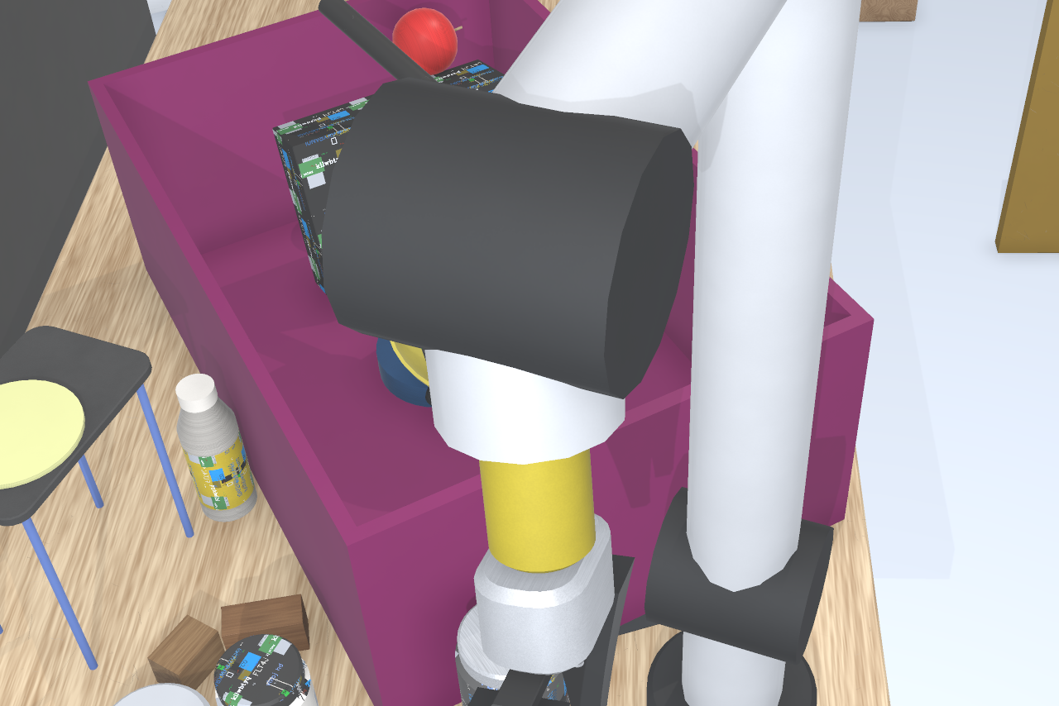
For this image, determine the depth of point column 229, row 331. Point column 229, row 331 sits about 1056 millimetres away.
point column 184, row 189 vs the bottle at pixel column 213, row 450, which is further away I think point column 184, row 189.
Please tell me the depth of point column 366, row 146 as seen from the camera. Point column 366, row 146 sits about 473 millimetres away.
